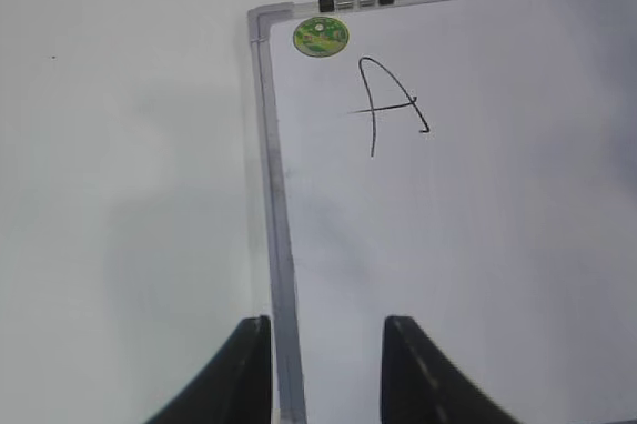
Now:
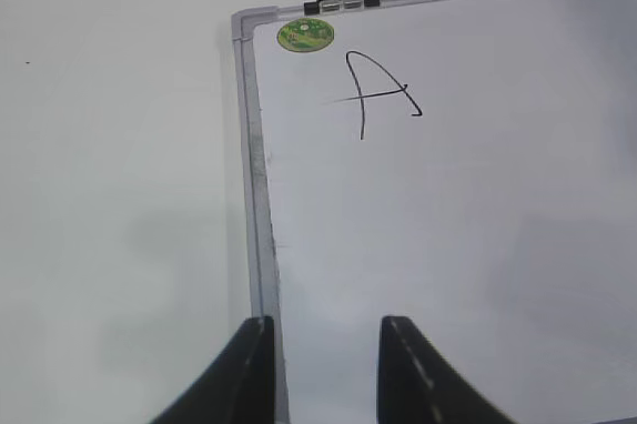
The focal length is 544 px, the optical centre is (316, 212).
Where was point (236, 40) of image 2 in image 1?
[253, 42]
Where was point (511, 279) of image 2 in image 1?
[498, 300]
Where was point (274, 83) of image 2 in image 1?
[291, 92]
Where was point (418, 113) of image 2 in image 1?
[426, 130]
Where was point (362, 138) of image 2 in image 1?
[372, 154]
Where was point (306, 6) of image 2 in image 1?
[321, 3]
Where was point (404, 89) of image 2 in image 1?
[413, 102]
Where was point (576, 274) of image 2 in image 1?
[554, 297]
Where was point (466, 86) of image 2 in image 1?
[471, 100]
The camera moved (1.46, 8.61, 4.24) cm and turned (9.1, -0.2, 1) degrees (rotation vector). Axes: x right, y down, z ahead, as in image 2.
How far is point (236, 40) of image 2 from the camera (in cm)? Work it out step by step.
Match in image 1: (253, 42)
Lens distortion: small
With the camera's turn undone = (253, 42) rotated by (-9.1, 0.2, -1) degrees = (255, 134)
Disparity in y = 134 − 40 = 94 px
Pixels from centre = 134 − 212 = -78 px
Depth = (focal length × move down − pixels from centre × move ahead) / disparity = (544 × 8.61 − (-78) × 4.24) / 94 = (4683.84 − (-330.72)) / 94 = 5014.56 / 94 = 53.3 cm
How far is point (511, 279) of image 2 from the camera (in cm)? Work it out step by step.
Match in image 1: (498, 300)
Lens distortion: small
With the camera's turn undone = (498, 300) rotated by (-9.1, 0.2, -1) degrees = (510, 389)
Disparity in y = 389 − 279 = 110 px
Pixels from centre = 389 − 212 = 177 px
Depth = (focal length × move down − pixels from centre × move ahead) / disparity = (544 × 8.61 − 177 × 4.24) / 110 = (4683.84 − 750.48) / 110 = 3933.36 / 110 = 35.8 cm
